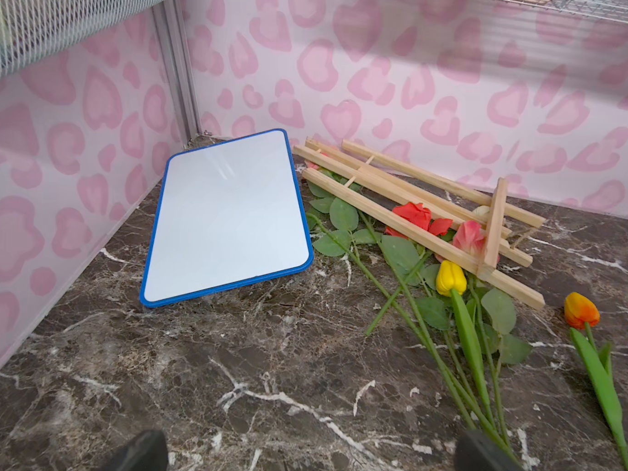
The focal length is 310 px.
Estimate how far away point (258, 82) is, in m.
0.549
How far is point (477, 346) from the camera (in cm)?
34.2
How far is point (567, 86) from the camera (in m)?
0.461
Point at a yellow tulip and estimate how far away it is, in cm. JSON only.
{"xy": [452, 279], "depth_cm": 37.9}
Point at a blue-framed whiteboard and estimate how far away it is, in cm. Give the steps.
Position in the image: (229, 233)
Opposite edges: (152, 233), (300, 197)
Apparent size = sqrt((300 - 152)^2 + (233 - 197)^2) = 152 px
Real size ≈ 20.9 cm
Distance = focal length * real size / apparent size = 310 * 20.9 / 152 = 42.6 cm
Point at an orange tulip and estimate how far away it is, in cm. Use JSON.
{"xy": [580, 311], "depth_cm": 37.4}
